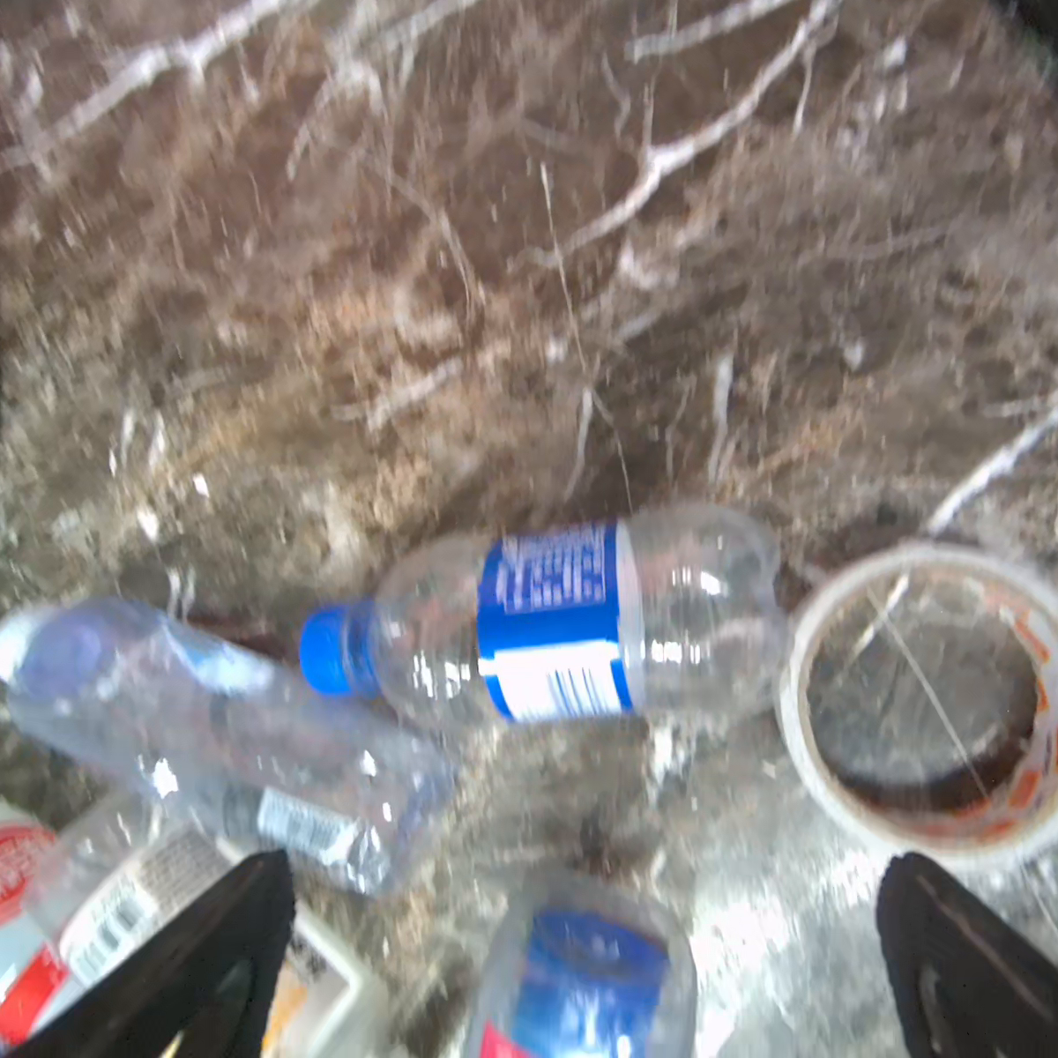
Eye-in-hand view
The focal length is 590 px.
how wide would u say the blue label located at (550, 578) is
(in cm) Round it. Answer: around 4 centimeters
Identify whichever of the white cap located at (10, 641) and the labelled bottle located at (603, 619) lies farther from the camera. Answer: the white cap
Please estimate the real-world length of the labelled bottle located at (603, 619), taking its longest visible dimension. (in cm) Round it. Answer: around 15 centimeters
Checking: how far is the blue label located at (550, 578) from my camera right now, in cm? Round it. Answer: around 17 centimeters
